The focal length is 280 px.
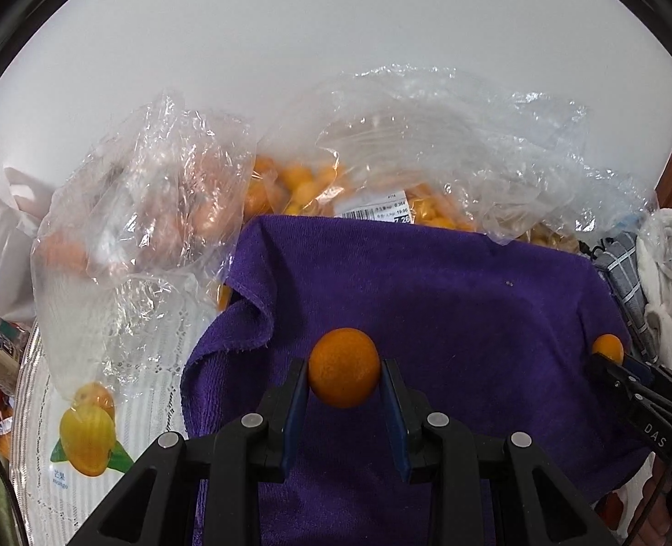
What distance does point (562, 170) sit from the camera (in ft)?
0.65

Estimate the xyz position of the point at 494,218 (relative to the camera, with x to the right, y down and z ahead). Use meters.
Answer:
(0.132, -0.048, 0.208)

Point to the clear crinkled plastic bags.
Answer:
(394,160)

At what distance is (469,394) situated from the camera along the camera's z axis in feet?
0.48

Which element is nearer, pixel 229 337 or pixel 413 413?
pixel 413 413

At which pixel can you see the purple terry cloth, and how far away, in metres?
(439, 307), 0.188 metres

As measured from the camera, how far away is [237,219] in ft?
0.55

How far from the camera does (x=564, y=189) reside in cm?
19.6

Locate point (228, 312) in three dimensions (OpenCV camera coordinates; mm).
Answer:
(-54, 19, 133)

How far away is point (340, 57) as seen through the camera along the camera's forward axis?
0.20 m

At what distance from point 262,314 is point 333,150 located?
122mm

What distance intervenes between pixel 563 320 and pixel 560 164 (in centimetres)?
15.4

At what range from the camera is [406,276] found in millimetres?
199

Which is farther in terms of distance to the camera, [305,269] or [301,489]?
[305,269]

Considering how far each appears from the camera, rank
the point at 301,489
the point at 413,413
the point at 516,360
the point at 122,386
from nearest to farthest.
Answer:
the point at 413,413, the point at 301,489, the point at 122,386, the point at 516,360

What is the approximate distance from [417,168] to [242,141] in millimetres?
139

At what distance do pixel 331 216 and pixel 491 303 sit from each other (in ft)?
0.45

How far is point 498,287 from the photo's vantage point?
205 millimetres

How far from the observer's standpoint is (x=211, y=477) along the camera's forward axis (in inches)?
1.91
